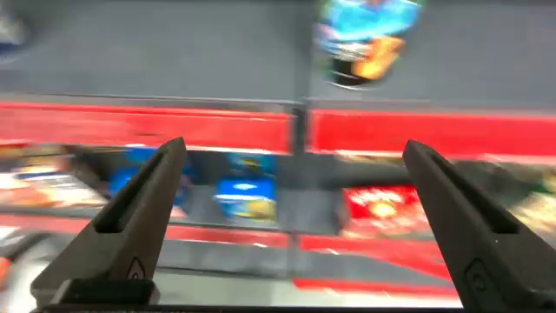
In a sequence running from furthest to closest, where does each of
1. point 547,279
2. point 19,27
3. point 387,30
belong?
point 19,27
point 387,30
point 547,279

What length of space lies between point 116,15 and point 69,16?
0.05 meters

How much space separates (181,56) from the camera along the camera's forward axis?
26.3cm

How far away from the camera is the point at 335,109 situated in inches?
8.94

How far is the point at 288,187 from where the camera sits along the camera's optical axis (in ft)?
1.96

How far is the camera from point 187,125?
24.5 centimetres

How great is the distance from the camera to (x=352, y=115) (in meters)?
0.22

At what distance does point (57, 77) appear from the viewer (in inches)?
10.26

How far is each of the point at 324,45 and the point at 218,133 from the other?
0.367 feet

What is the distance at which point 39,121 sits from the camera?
0.26 meters

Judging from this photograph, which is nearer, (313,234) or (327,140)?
(327,140)

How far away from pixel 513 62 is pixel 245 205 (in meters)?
0.40

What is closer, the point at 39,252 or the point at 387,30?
the point at 387,30

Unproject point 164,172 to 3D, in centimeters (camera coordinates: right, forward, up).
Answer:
(-3.9, 10.0, -0.6)

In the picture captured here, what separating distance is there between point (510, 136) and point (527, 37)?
10.0 cm

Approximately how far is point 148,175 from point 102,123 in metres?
0.19

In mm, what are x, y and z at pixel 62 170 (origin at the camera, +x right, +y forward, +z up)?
(-380, 500, -27)

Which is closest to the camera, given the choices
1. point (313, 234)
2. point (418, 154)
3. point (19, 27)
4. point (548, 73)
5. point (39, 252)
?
point (418, 154)

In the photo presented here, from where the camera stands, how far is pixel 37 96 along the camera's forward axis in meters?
0.25

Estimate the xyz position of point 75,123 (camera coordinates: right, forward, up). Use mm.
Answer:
(-182, 255, 29)

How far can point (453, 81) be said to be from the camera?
232 mm

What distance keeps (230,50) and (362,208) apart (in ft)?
1.12

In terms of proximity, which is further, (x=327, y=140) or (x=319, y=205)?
(x=319, y=205)
